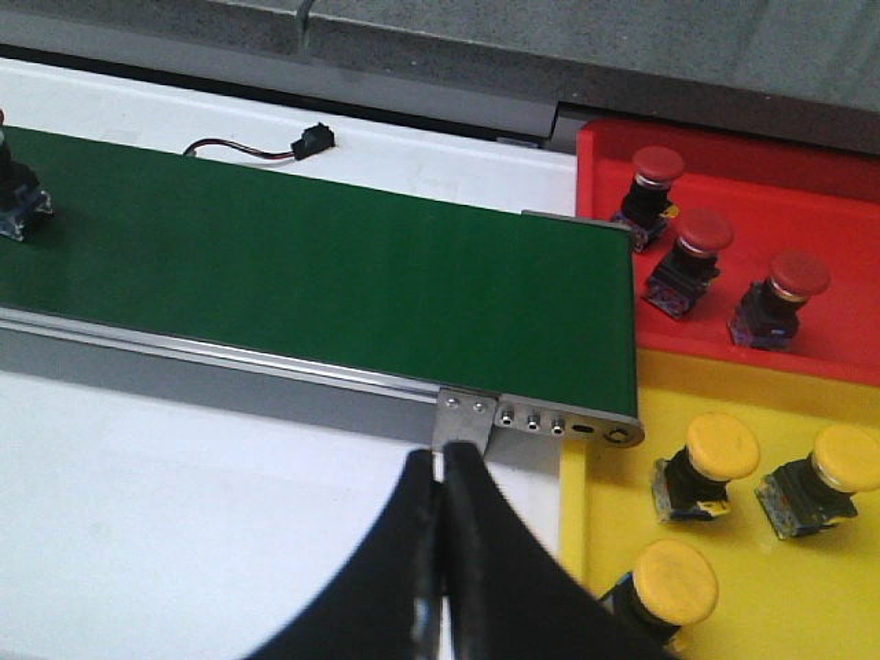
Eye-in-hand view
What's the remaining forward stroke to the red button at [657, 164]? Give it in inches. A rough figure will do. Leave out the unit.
16
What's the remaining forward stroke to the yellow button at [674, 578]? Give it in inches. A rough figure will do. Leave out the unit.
6
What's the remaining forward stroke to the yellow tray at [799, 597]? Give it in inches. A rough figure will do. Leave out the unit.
8
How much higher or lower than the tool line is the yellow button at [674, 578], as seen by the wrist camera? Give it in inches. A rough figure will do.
down 6
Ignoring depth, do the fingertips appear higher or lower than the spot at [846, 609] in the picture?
higher
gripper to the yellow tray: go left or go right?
right
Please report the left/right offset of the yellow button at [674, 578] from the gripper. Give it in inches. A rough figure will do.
right 4
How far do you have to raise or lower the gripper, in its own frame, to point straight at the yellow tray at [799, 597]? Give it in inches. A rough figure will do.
down 8
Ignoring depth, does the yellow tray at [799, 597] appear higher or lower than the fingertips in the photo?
lower
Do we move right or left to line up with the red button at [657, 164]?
right
